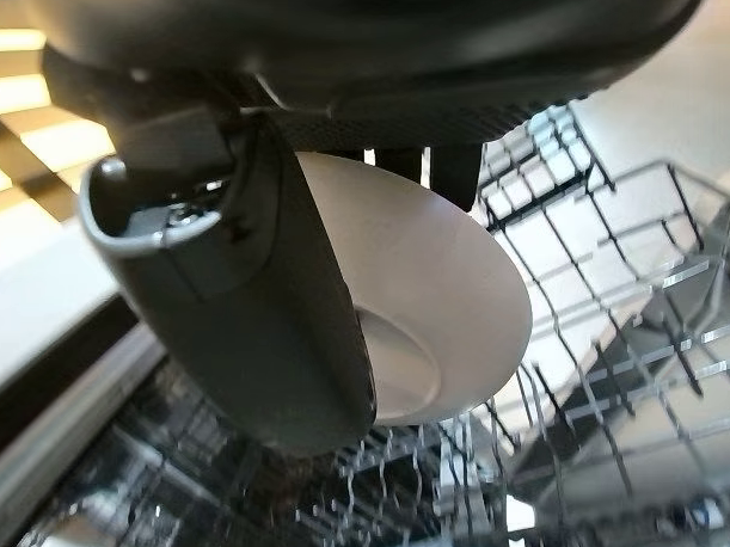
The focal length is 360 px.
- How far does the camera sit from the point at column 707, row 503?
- The depth is 18.7 cm.
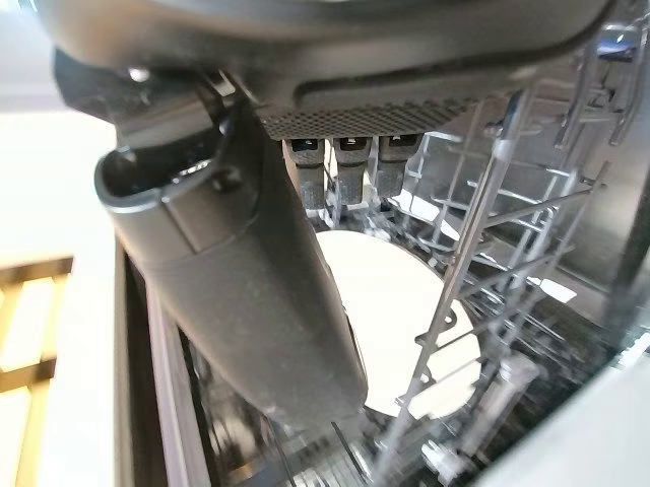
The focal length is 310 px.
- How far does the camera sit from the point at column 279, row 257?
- The depth is 6.2 cm.
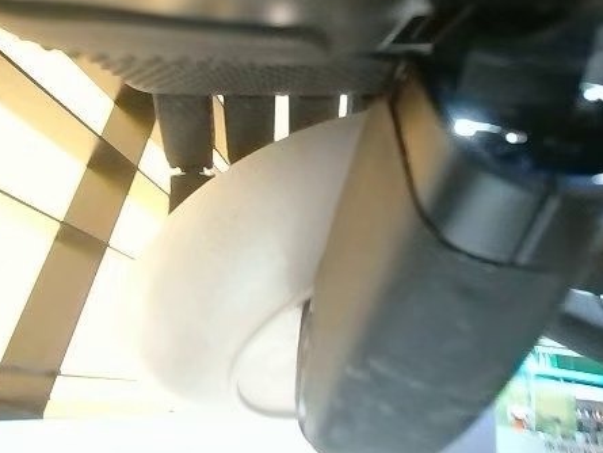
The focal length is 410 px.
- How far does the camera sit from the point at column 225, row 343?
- The depth is 10.3 cm.
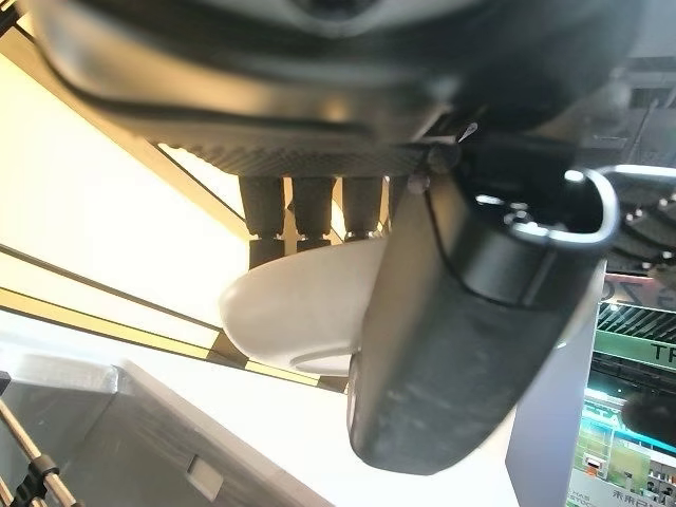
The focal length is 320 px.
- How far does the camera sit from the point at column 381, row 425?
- The depth is 7.7 cm.
